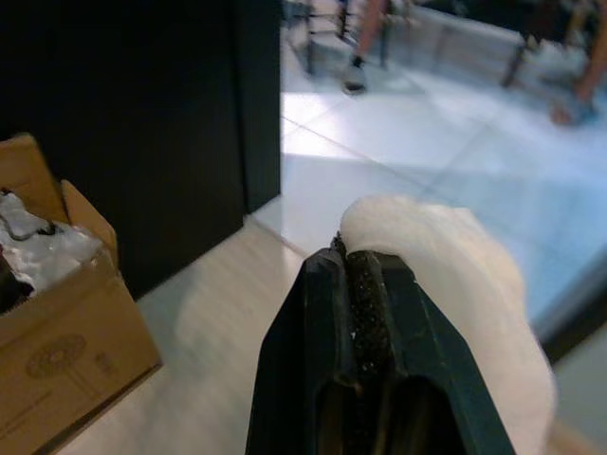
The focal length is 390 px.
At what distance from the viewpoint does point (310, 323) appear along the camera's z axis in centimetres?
6.5

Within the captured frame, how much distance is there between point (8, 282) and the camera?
0.474 meters

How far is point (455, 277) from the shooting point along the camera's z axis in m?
0.101

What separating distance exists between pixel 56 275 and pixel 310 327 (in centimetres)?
55.0

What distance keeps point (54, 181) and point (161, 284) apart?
1.360 ft

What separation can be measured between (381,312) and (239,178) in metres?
0.949

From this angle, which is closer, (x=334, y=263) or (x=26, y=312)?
(x=334, y=263)

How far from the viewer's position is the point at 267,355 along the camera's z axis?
6.6 cm

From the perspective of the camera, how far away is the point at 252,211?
113.1cm

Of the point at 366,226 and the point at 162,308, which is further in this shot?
the point at 162,308

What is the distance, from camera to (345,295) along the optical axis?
0.236 feet

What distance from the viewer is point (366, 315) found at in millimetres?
69

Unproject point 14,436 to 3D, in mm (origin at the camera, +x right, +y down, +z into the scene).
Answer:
(-465, 343, 610)

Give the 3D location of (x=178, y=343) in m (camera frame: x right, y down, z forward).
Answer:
(-0.285, 0.274, 0.861)

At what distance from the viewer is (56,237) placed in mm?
496

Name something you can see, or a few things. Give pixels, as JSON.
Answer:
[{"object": "soft white wad", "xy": [455, 285]}]

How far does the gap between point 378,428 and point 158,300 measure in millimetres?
951
